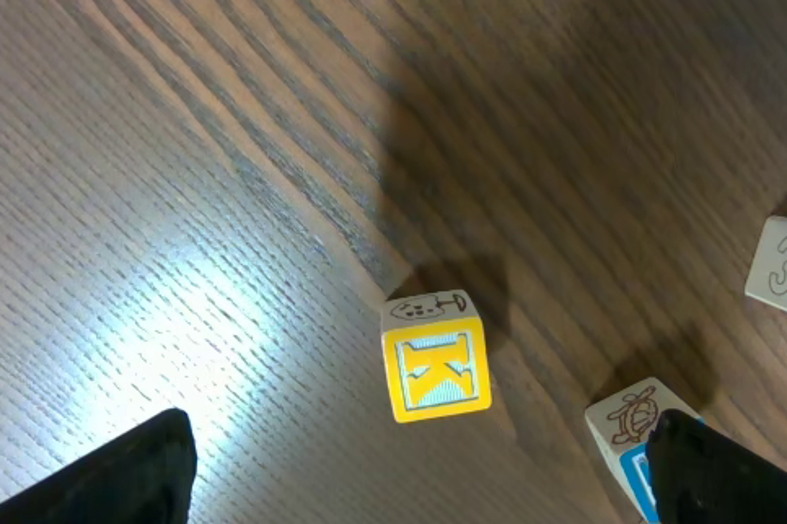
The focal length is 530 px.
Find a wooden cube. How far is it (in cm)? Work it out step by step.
Pixel: (434, 340)
Opposite edges: (426, 295), (443, 415)
Size in pixels = sqrt((443 - 426)**2 + (415 - 295)**2) = 121 px
Actual size ~ 3.8 cm
Distance = focal length * actual size / size in pixels = 530 * 3.8 / 121 = 16.6 cm
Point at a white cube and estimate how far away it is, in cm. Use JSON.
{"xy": [621, 417], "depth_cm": 18.3}
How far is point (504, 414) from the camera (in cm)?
19.4
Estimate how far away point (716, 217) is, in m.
0.18
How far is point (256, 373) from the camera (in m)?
0.18
